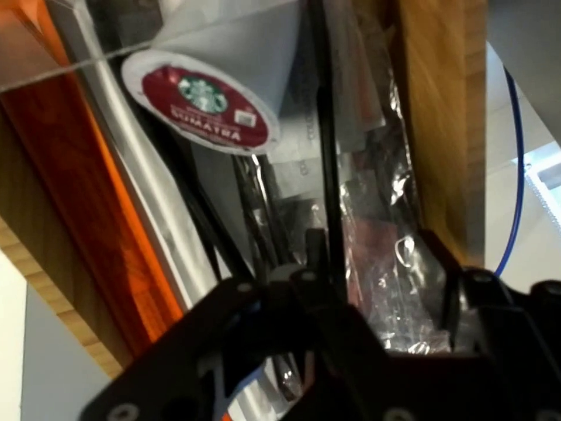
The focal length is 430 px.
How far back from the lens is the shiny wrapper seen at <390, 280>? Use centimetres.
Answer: 19.4 centimetres
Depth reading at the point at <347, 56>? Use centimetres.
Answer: 15.9 centimetres
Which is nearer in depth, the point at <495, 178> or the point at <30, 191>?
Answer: the point at <30, 191>
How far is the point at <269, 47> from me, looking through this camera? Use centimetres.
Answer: 12.5 centimetres
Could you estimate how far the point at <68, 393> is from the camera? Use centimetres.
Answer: 53.1 centimetres
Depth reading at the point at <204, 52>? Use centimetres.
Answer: 11.4 centimetres
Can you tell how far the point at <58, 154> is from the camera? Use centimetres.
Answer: 15.8 centimetres
